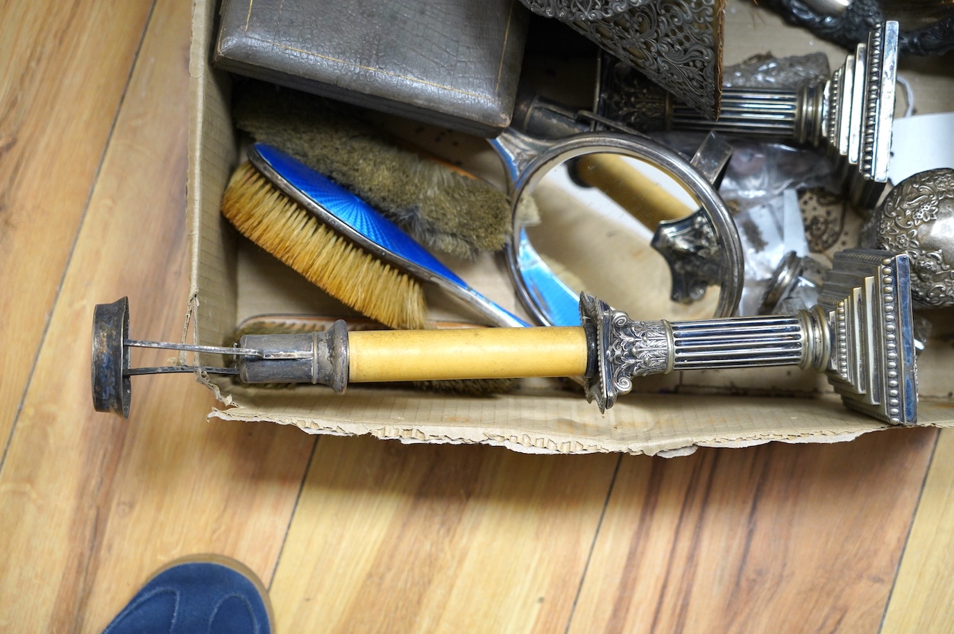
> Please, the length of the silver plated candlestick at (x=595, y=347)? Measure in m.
Looks like 0.38 m.
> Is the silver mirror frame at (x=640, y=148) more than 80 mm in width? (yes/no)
yes
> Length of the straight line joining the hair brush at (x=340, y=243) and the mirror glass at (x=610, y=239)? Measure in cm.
Just about 15 cm.
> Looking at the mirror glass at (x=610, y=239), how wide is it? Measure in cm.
Probably around 12 cm.
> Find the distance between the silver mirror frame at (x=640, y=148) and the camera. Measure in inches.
The camera is 20 in from the silver mirror frame at (x=640, y=148).
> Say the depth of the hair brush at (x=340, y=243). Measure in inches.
Close to 20 in.
